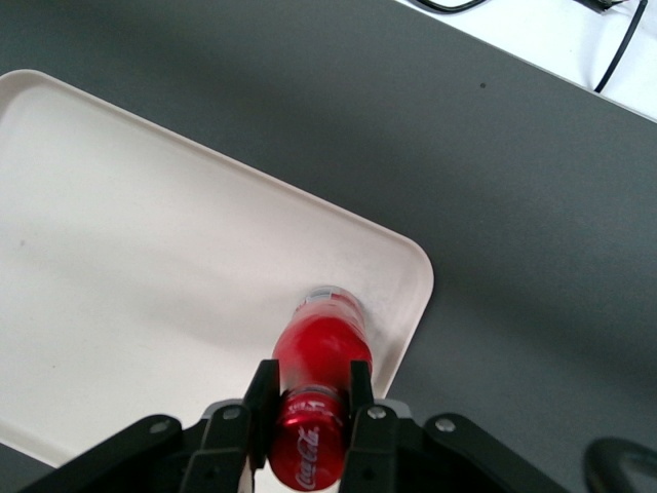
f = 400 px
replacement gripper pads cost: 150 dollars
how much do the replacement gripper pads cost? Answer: the replacement gripper pads cost 150 dollars.
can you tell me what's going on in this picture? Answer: a black robot gripper is positioned around a red coke bottle over a pale tray on a dark grey surface.
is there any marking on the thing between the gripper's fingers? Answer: yes, it has white coca-cola lettering on it.
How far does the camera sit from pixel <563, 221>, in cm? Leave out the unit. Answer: 31.5
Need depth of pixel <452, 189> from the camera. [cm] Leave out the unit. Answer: 31.5
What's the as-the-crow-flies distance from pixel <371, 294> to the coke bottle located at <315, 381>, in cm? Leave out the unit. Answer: 16.9
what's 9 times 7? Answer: 9 times 7 is 63.
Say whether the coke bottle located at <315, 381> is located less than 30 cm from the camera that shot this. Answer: Yes.
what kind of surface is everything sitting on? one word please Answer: table
